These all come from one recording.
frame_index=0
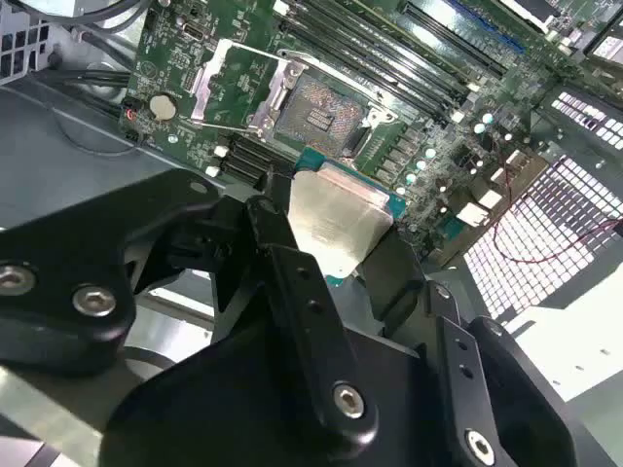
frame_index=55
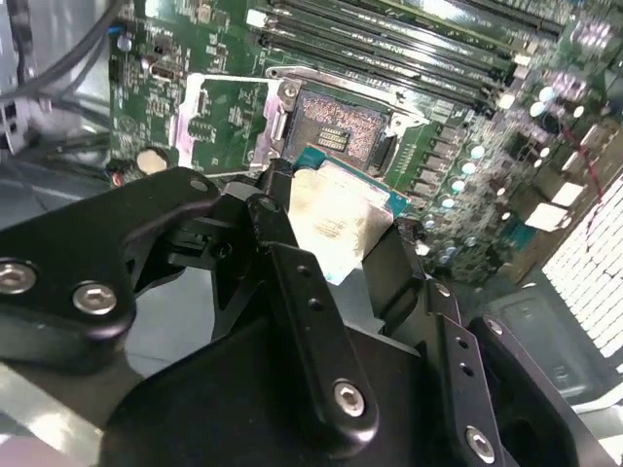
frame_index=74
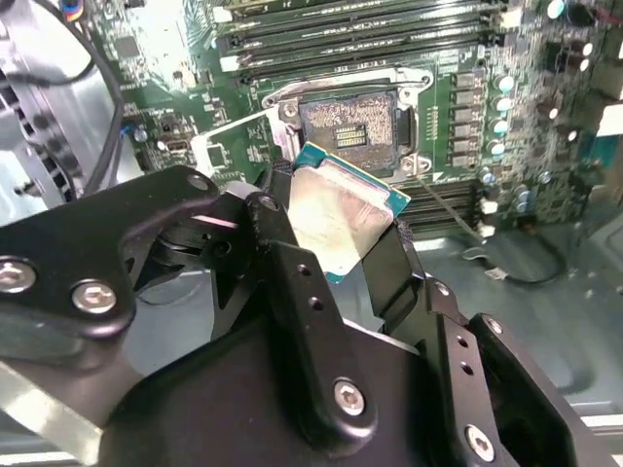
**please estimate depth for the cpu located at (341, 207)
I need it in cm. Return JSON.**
{"estimate_cm": 14.2}

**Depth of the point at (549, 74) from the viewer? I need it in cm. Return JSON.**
{"estimate_cm": 22.5}

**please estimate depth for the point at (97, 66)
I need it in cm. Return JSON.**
{"estimate_cm": 21.8}

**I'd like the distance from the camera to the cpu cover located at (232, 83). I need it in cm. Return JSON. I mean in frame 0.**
{"estimate_cm": 29.4}

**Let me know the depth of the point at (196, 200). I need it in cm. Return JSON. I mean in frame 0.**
{"estimate_cm": 9.7}

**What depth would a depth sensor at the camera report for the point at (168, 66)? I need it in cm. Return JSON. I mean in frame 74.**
{"estimate_cm": 22.5}

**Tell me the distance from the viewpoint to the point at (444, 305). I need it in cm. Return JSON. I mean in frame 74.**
{"estimate_cm": 11.1}

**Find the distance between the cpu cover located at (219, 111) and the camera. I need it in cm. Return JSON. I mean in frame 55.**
{"estimate_cm": 24.5}

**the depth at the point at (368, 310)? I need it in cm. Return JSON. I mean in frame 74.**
{"estimate_cm": 24.8}

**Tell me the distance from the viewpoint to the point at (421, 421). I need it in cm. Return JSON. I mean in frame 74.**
{"estimate_cm": 7.4}

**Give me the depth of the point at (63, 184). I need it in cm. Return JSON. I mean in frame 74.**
{"estimate_cm": 27.4}

